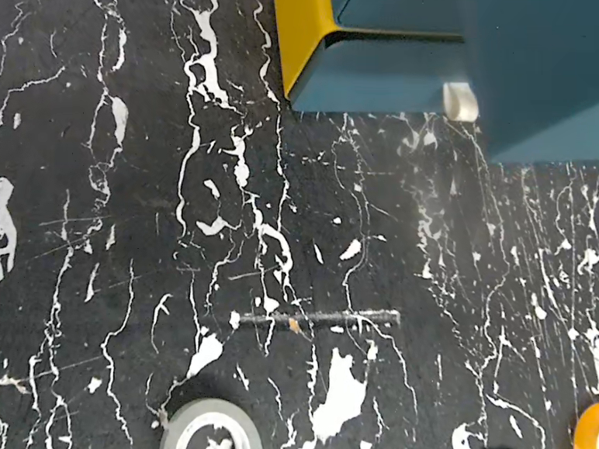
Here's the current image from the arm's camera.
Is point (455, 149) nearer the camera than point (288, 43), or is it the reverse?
point (288, 43)

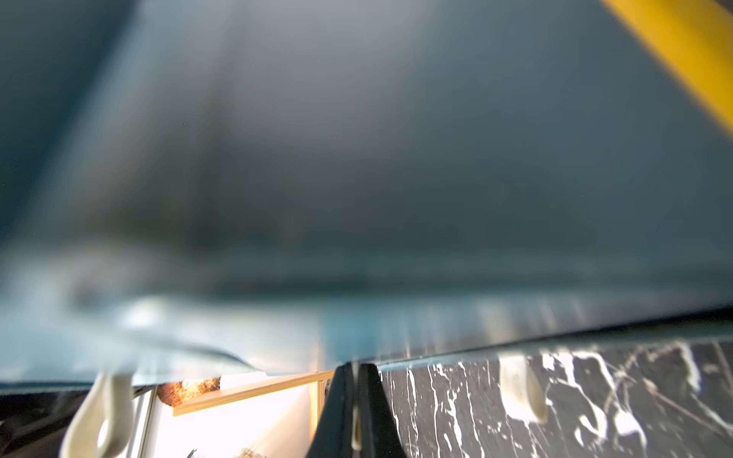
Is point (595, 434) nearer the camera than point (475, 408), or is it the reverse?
point (595, 434)

